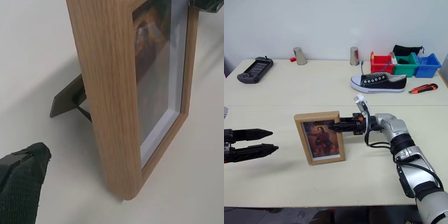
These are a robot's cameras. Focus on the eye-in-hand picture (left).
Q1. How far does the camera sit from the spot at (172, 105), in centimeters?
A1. I'd say 26.9 cm.

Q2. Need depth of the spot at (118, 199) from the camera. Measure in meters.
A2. It's about 0.234 m away.

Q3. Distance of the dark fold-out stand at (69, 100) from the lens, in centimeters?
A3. About 25.4 cm from the camera.

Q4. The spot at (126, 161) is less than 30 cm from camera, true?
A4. yes

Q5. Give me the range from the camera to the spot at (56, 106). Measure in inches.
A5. It's 9.7 in away.

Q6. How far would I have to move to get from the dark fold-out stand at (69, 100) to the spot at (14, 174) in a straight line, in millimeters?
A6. Around 181 mm.

